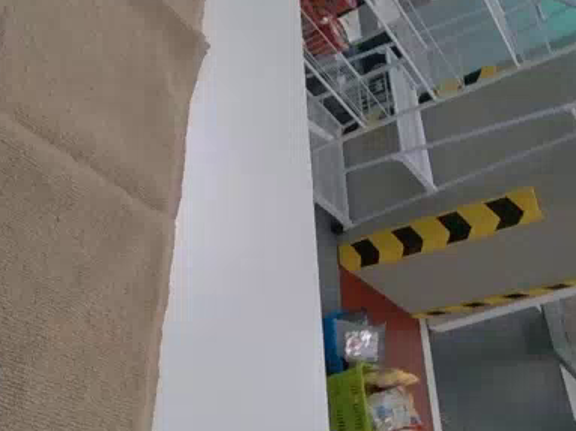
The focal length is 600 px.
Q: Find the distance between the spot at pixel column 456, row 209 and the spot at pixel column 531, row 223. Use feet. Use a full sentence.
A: The estimated distance from the spot at pixel column 531, row 223 to the spot at pixel column 456, row 209 is 0.9 feet.
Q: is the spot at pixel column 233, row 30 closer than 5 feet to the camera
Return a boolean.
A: True
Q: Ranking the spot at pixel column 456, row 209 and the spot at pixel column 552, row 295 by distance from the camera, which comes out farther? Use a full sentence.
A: From the camera's viewpoint, the farther of the spot at pixel column 456, row 209 and the spot at pixel column 552, row 295 is the spot at pixel column 552, row 295.
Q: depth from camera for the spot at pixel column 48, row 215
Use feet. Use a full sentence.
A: The camera is separated from the spot at pixel column 48, row 215 by 1.1 feet.
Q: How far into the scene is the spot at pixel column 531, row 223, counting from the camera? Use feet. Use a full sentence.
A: In camera coordinates, the spot at pixel column 531, row 223 has a depth of 7.5 feet.
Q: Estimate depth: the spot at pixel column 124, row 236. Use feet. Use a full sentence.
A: The image puts the spot at pixel column 124, row 236 at a depth of 1.2 feet.
